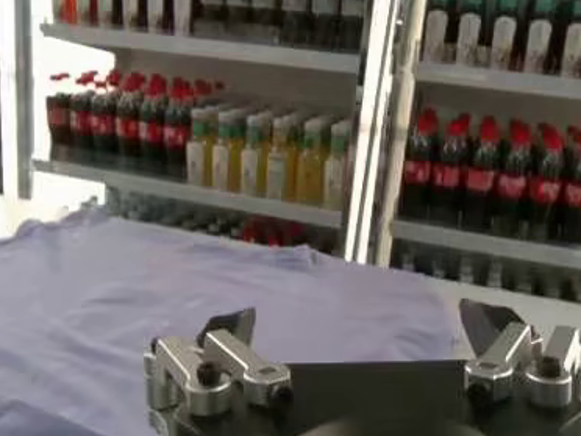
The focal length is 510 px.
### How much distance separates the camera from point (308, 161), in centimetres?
Approximately 122.9 cm

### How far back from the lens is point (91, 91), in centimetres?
Approximately 139.2 cm

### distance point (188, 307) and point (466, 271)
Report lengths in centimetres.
Approximately 89.0 cm

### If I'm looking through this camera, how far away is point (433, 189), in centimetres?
Approximately 114.0 cm

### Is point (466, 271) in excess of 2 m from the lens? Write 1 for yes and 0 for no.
0

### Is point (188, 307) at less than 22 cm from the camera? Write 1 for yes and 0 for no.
0

